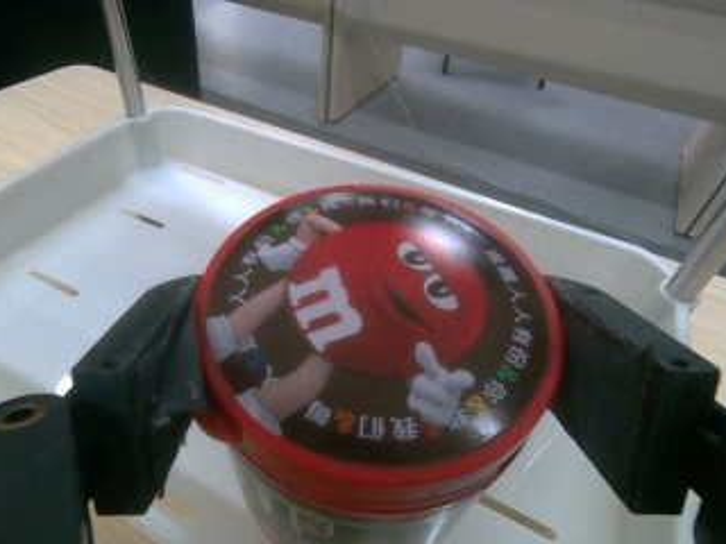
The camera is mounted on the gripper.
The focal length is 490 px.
Depth of point (509, 250) from the viewer? Give it in inches.
3.8 inches
Is point (500, 89) or the candy jar at (377, 329) the nearer one?
The candy jar at (377, 329)
Given point (470, 205) and point (482, 141), return the one closer to the camera.
Point (470, 205)
